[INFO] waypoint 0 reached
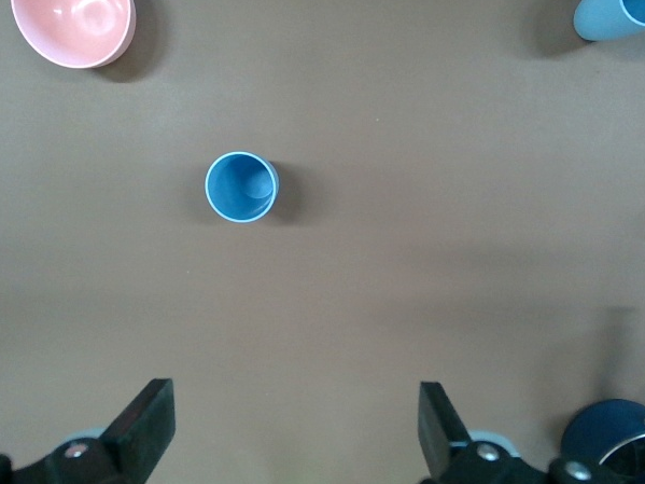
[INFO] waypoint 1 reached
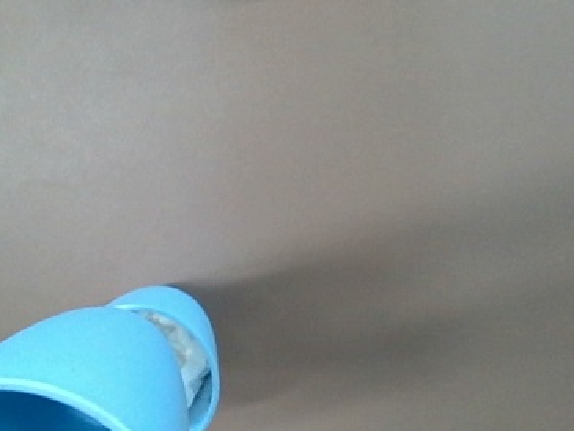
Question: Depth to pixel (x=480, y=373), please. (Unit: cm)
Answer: 40.1 cm

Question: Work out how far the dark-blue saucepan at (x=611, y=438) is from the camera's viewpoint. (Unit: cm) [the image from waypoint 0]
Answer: 56.1 cm

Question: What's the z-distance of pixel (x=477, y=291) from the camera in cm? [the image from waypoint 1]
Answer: 39.6 cm

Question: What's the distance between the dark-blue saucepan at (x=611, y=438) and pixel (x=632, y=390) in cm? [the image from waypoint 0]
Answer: 10.8 cm

